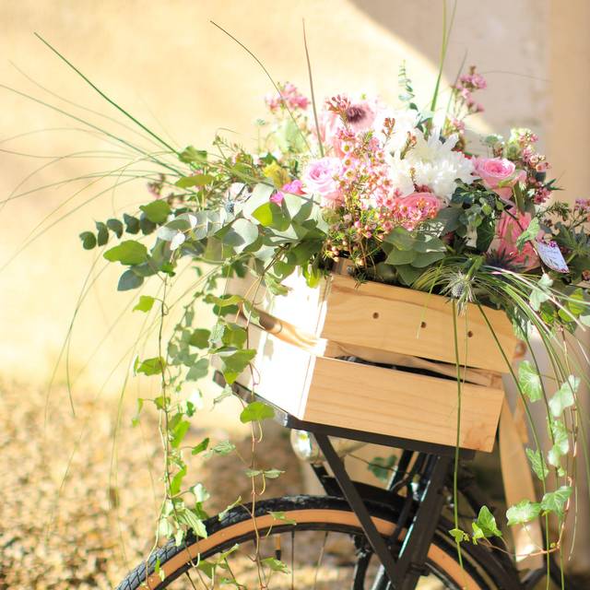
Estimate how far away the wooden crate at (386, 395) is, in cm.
347.1
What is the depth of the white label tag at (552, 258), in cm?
340.8
